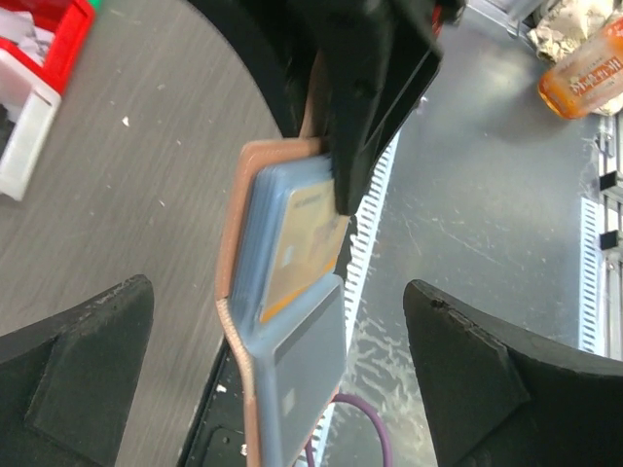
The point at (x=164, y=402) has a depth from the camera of 392 millimetres.
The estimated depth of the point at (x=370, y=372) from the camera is 478 millimetres.
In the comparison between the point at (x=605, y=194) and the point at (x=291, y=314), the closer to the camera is the point at (x=291, y=314).
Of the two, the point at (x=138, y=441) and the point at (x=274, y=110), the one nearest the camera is the point at (x=274, y=110).
